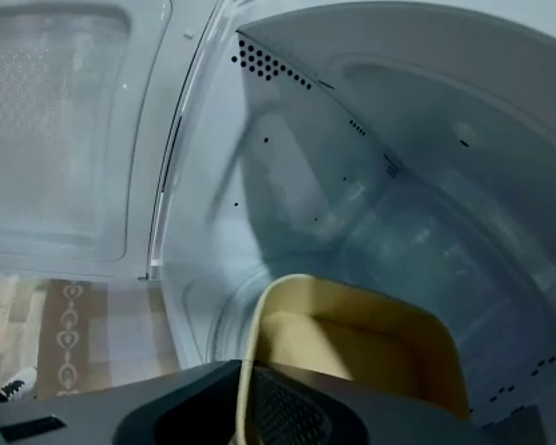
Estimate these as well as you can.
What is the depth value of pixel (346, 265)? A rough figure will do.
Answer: About 31 cm.
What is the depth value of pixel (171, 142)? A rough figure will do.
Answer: About 11 cm.
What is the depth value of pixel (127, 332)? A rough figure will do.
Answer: About 13 cm.
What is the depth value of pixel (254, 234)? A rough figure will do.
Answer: About 22 cm.
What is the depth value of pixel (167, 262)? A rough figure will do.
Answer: About 16 cm.
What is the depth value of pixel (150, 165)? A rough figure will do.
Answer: About 11 cm.
